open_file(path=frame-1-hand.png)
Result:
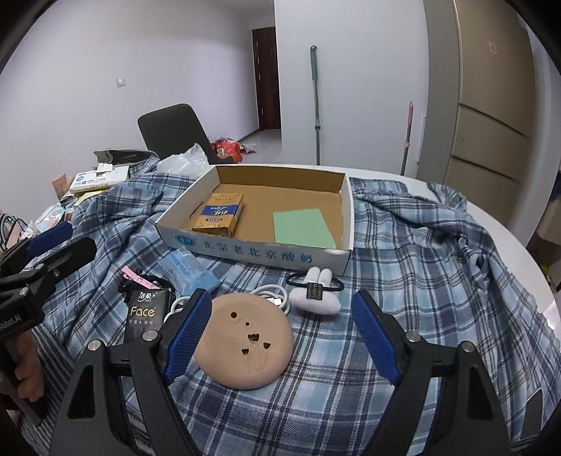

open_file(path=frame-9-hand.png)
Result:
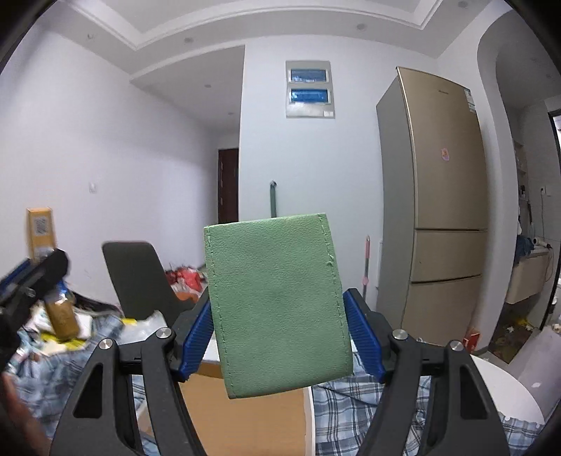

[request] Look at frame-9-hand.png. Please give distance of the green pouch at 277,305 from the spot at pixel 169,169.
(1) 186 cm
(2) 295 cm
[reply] (2)
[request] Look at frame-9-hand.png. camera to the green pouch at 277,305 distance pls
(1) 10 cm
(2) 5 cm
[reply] (1)
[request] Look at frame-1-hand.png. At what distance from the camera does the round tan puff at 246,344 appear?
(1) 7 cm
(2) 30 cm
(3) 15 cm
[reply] (3)
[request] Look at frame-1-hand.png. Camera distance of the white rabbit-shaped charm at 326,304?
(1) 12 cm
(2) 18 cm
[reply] (2)
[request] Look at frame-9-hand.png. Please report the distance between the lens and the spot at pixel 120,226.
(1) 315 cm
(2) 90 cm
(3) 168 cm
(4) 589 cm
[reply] (3)
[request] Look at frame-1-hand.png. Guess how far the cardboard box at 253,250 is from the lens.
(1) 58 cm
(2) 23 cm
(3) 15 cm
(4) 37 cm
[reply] (2)
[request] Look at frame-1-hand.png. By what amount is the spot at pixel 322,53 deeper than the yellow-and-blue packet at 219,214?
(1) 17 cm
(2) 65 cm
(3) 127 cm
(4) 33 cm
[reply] (2)
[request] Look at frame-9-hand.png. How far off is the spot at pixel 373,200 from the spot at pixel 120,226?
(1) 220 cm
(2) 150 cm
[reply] (1)
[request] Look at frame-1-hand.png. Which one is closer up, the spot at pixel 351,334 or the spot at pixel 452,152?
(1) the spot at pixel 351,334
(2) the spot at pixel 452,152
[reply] (1)
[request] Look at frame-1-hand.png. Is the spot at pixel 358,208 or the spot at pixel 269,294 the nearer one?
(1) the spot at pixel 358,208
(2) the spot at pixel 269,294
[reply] (2)
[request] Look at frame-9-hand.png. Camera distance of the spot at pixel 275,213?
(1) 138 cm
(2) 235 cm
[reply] (1)
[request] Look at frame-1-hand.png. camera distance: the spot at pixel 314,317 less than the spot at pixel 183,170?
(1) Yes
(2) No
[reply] (1)
